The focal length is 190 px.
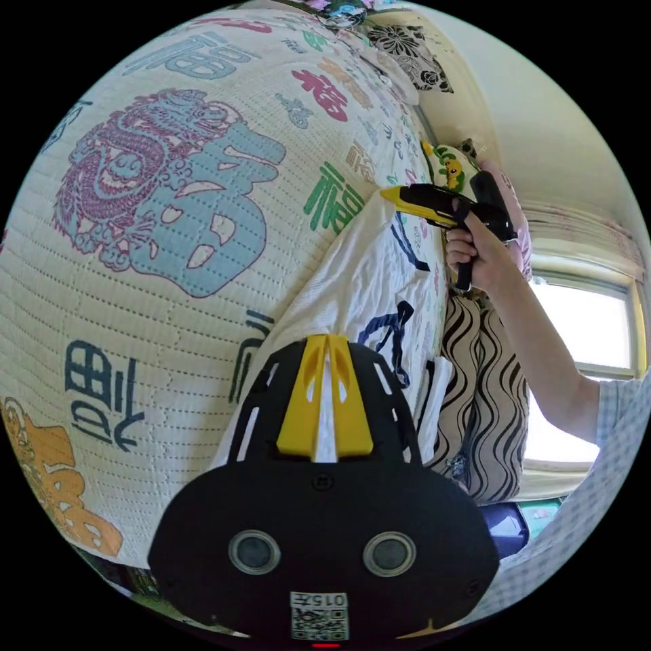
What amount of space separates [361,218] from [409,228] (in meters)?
0.179

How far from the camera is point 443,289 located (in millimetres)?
679

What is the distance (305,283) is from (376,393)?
10.0 centimetres

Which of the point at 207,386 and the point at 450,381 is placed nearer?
the point at 207,386

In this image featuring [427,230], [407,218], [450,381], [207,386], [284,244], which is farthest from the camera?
[450,381]

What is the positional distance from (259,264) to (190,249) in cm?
4.4

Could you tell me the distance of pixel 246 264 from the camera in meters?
0.107

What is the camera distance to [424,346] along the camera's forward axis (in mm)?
439

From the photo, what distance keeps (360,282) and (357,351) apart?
4.25 inches

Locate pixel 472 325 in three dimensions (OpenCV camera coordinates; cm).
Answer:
(65.4, -2.8, 72.4)

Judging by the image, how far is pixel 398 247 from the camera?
0.258 metres

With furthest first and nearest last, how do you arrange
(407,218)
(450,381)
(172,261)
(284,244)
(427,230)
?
(450,381), (427,230), (407,218), (284,244), (172,261)

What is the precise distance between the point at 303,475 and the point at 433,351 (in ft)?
2.152

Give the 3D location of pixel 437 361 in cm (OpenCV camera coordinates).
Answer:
(30.5, 8.6, 47.9)

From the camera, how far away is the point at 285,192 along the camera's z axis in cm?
12.0

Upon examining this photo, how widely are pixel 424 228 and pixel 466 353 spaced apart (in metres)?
0.589

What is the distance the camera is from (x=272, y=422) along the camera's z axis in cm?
6.8

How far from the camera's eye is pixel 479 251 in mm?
189

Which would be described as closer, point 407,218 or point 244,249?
point 244,249

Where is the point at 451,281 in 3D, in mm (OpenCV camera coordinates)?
(597, -243, 793)

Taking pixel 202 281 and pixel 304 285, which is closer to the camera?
pixel 202 281

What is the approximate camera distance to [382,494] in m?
0.041

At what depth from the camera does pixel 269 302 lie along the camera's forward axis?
12.3cm
